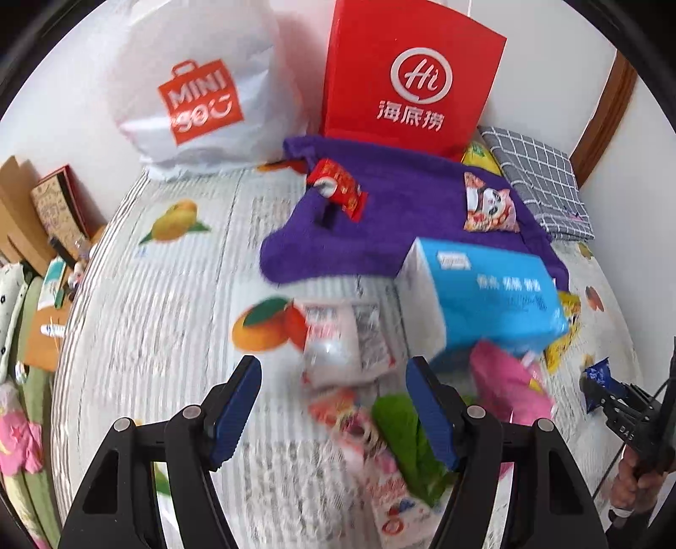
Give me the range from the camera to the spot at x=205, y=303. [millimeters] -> About 197 mm from the camera.
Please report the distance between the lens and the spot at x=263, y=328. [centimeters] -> 19 cm or so.
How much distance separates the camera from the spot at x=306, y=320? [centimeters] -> The camera is 18 cm from the spot at x=306, y=320.
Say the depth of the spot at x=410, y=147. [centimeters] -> It's about 33 cm away.
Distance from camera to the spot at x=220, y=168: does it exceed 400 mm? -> No.
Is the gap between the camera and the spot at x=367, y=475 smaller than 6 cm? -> No.
